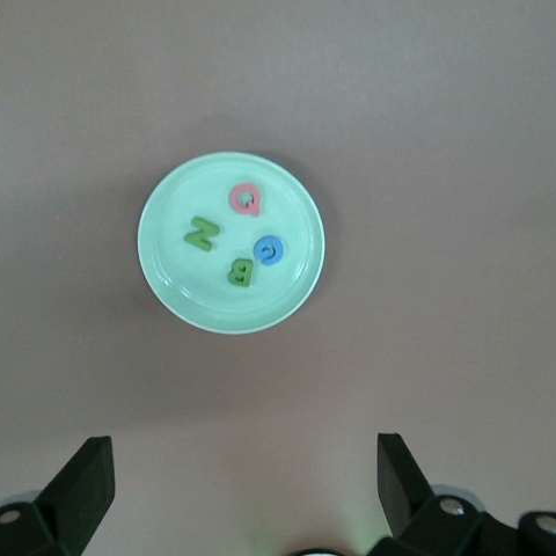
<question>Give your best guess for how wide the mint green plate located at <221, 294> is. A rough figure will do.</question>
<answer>Around 20 centimeters across.</answer>
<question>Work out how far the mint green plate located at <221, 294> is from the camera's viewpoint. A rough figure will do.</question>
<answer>Its depth is about 51 centimeters.</answer>
